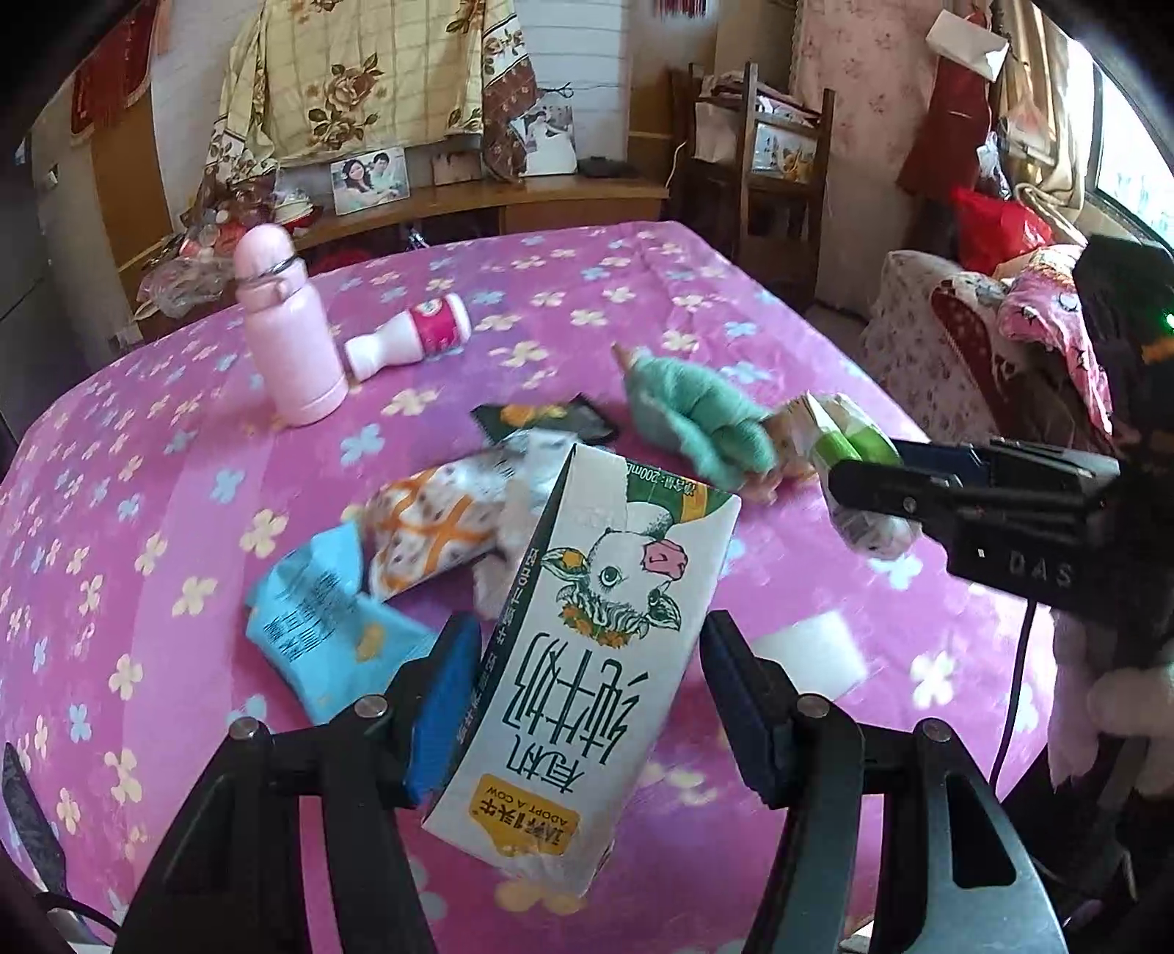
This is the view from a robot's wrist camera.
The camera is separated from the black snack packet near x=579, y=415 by 0.292 m.
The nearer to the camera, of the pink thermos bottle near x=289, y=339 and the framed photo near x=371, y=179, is the pink thermos bottle.
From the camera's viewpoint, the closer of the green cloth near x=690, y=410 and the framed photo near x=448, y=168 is the green cloth.
